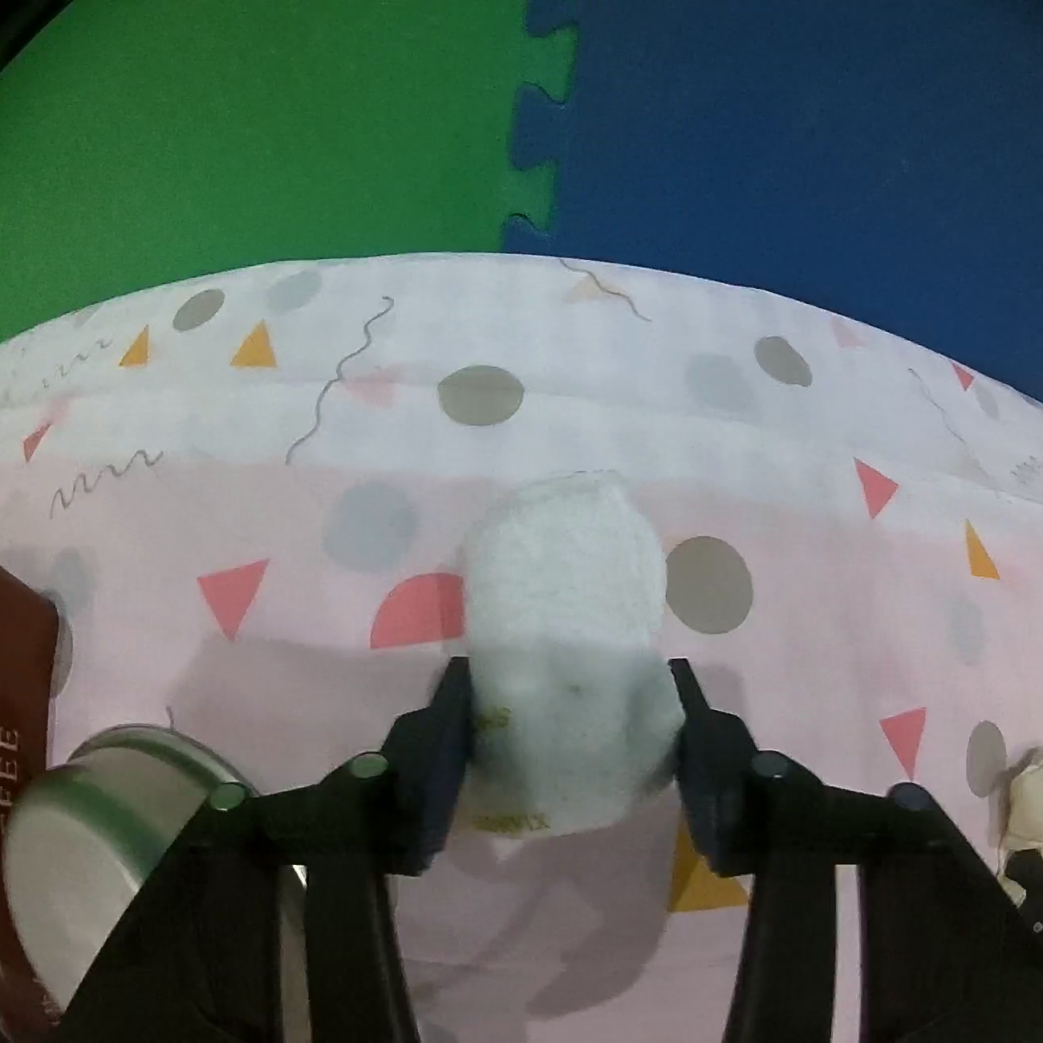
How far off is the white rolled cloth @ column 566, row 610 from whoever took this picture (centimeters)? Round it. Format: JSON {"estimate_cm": 10}
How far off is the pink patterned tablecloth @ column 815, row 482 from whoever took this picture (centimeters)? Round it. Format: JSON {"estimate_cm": 18}
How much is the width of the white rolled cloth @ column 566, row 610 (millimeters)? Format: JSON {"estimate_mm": 43}
